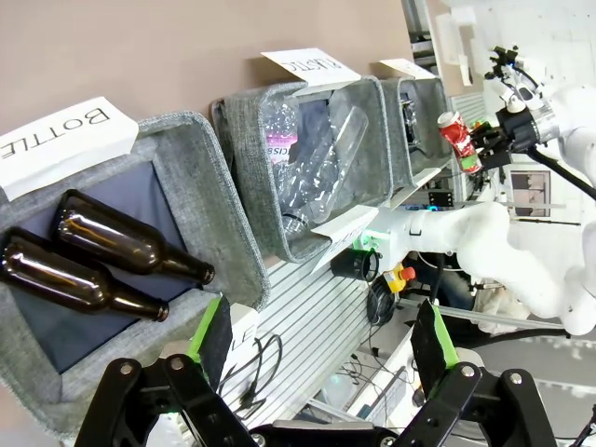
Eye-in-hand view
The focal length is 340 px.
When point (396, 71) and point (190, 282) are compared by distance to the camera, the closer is point (190, 282).
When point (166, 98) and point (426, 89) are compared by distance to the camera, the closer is point (166, 98).
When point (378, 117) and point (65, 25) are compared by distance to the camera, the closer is point (65, 25).
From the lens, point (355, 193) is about 24.0in away.
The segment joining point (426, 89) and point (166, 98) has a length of 24.5in.
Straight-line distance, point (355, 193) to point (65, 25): 20.8in.
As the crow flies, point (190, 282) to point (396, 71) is 23.5in.
